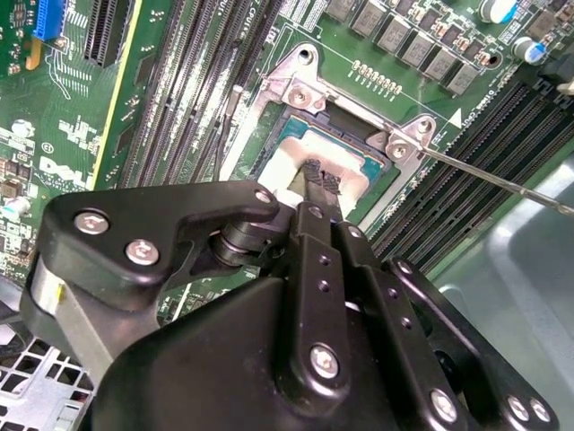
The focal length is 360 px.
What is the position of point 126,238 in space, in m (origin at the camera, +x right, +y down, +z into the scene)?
(-0.032, 0.005, 0.071)

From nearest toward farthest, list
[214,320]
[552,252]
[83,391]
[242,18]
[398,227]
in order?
1. [214,320]
2. [242,18]
3. [552,252]
4. [398,227]
5. [83,391]

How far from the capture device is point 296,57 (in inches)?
5.15

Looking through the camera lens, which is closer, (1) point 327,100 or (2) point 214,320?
(2) point 214,320

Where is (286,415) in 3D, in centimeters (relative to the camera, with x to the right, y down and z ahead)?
(0.0, 3.3, 5.7)

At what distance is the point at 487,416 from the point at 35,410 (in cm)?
25.8

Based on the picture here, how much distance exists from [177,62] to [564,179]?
0.168m

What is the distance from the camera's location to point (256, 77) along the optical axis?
136mm

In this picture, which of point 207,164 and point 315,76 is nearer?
point 315,76

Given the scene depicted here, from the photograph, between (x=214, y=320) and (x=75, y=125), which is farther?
(x=75, y=125)

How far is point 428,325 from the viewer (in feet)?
0.342

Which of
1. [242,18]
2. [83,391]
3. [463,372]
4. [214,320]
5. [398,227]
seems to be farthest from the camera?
[83,391]

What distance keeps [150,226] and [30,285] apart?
0.028m

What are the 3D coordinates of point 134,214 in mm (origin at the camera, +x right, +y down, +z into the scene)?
(-33, 0, 78)

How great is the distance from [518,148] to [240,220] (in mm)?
120

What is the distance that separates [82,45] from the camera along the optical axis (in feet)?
0.433

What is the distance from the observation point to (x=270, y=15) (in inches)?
4.85

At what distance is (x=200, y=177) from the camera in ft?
0.528

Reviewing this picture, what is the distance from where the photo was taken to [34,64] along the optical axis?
128 mm

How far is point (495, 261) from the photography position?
6.53 inches

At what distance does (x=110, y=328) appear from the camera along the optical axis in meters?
0.064

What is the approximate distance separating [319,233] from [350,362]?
4.9 centimetres

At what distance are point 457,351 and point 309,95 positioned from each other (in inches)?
3.86
